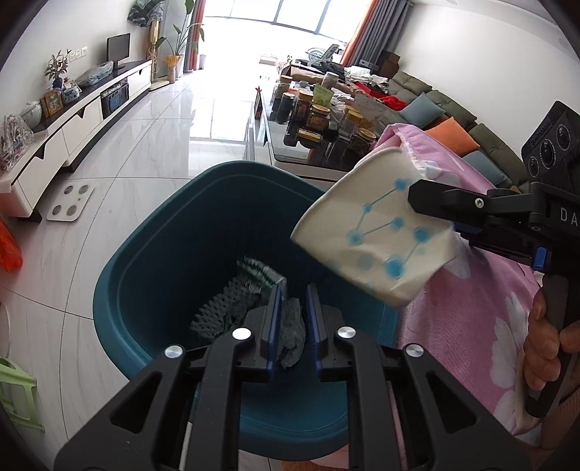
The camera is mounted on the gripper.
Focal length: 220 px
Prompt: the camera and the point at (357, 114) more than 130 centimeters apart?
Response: No

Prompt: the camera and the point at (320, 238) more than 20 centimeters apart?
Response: No

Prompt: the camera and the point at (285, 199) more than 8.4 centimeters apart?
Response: Yes

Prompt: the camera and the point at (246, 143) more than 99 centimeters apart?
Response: Yes

